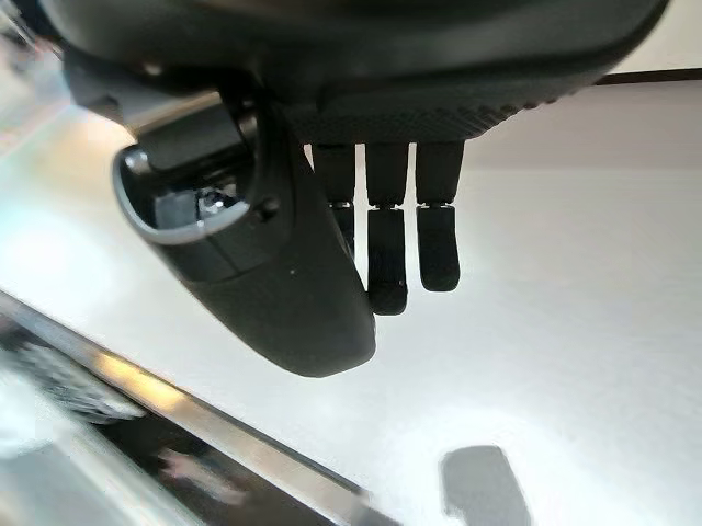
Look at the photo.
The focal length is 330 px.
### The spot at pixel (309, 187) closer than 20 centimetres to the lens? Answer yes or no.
Yes.

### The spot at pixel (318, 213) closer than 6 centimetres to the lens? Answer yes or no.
No.

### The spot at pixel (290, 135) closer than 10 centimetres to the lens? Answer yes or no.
Yes.

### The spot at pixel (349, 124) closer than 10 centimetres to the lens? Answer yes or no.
Yes.

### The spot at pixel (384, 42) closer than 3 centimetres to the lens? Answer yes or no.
No.

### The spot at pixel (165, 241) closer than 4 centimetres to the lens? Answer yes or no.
No.

